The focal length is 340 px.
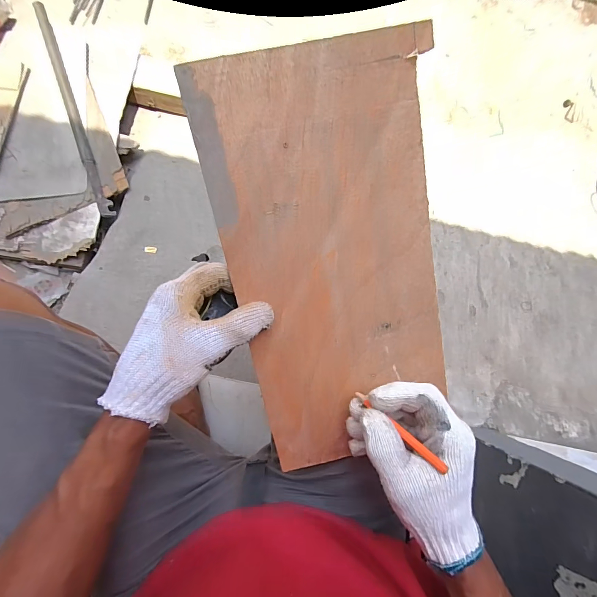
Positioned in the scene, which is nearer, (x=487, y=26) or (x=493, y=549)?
(x=493, y=549)

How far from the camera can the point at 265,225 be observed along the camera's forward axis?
292 mm

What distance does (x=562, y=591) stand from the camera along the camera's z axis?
41.5cm

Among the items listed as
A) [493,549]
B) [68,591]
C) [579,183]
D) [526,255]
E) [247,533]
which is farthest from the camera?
[579,183]

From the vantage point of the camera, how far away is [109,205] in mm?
842

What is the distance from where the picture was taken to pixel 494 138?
1153 mm

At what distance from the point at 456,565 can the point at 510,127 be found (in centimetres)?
132.9

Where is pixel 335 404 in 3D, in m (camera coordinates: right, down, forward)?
(0.038, 0.109, 0.345)

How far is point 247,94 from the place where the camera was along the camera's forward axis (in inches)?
10.28

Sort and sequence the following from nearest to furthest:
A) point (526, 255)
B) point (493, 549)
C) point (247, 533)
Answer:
point (247, 533), point (493, 549), point (526, 255)

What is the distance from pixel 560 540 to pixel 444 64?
135.0 cm

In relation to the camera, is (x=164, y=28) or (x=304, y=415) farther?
(x=164, y=28)

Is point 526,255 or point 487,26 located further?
point 487,26

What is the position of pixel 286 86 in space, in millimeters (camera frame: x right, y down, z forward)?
(-9, -165, 263)

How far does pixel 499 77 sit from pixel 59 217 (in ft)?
4.774

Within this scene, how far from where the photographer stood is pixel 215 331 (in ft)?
0.909

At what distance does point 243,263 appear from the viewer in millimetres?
298

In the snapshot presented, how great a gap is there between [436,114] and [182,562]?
134.1 centimetres

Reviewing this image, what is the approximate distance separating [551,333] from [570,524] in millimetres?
587

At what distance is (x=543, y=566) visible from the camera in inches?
17.56

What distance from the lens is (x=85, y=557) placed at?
0.255m

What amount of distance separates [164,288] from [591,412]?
3.260 ft

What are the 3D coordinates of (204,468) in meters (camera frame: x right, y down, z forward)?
(-0.113, 0.205, 0.407)
